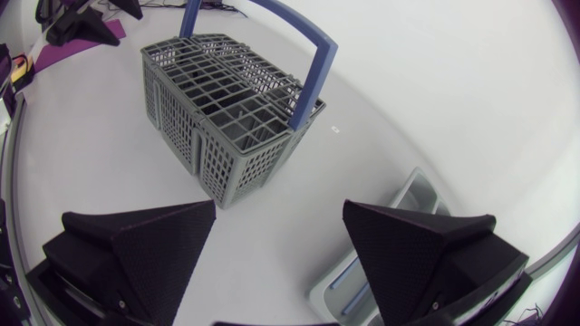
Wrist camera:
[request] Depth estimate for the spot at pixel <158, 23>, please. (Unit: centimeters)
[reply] 51.9cm or so.
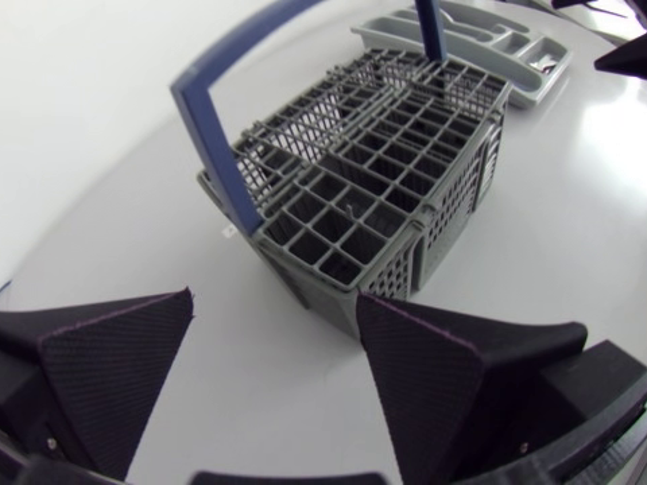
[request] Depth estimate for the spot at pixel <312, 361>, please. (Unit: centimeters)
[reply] 23.2cm or so.
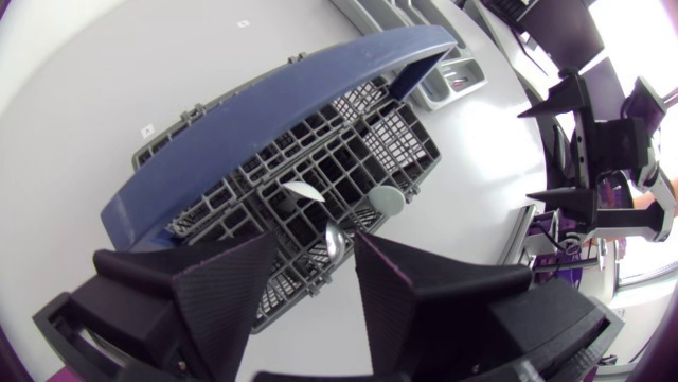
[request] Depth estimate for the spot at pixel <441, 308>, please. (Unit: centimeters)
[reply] 4.1cm or so.
